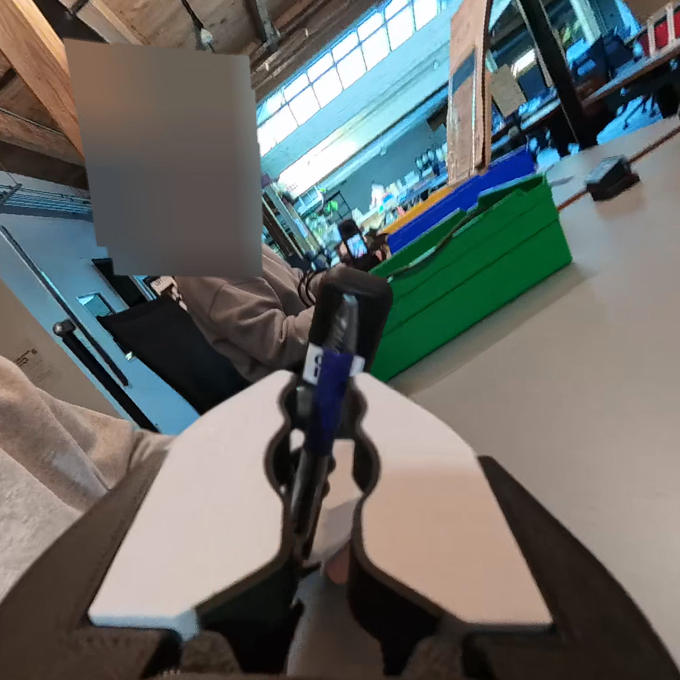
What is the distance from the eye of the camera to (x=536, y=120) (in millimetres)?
4077

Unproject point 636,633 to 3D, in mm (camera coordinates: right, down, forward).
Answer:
(42, 42, 59)

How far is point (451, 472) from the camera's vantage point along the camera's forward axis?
0.292 feet

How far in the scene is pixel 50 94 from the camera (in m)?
1.861

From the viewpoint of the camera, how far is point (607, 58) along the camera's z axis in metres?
5.006

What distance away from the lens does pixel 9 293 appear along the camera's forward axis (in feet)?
12.732

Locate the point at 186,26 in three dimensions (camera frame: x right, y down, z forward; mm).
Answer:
(-1574, -3066, 5056)

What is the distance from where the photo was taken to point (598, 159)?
977mm

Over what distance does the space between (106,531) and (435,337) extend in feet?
1.627

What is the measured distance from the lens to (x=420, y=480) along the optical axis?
86 millimetres

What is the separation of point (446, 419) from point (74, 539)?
33.8cm

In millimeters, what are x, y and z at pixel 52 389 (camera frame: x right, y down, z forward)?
(-2571, 495, 3917)

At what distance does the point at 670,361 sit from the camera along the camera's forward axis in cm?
27.9

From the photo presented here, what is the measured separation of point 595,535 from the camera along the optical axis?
0.196 metres

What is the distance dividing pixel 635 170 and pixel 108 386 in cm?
93.4
